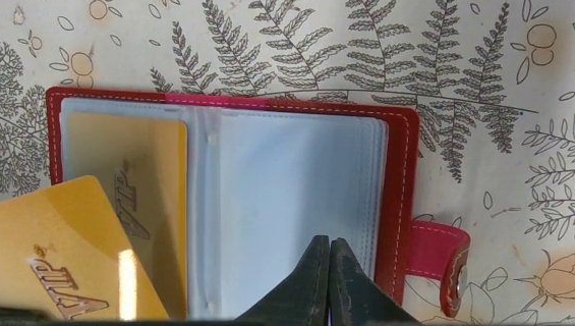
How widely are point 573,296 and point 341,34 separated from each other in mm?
126

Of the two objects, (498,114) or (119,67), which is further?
(119,67)

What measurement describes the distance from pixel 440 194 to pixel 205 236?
94 mm

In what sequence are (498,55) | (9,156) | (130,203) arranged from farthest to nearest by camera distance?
(9,156)
(130,203)
(498,55)

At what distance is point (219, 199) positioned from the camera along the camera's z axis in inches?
6.94

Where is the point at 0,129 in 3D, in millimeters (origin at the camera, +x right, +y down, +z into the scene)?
(-134, -15, 221)

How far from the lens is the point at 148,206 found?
18.7 cm

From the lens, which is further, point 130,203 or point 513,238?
point 130,203

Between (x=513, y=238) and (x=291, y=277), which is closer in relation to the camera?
(x=291, y=277)

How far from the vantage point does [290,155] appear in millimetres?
165

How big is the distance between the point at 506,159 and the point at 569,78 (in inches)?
1.29

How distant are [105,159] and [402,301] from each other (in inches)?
5.27

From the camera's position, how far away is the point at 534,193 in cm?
14.5

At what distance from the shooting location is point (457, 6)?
0.15m

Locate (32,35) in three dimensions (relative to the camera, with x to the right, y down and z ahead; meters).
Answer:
(-0.111, -0.055, 0.208)

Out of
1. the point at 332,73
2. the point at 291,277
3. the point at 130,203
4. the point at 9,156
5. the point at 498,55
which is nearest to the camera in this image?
the point at 291,277

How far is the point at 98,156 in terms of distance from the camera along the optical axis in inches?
7.51

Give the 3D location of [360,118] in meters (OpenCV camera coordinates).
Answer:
(0.027, -0.016, 0.158)

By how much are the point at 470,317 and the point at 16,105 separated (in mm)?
218

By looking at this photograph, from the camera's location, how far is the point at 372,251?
6.36 inches

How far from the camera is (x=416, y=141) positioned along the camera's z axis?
0.514ft

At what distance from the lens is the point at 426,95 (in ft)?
0.51
